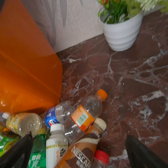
| the brown Nescafe bottle near <82, 152> alignment move from the gripper's centerline | Right by 1.1 cm; down by 11.9 cm. |
| the brown Nescafe bottle near <82, 152> distance to camera | 19.6 cm. |
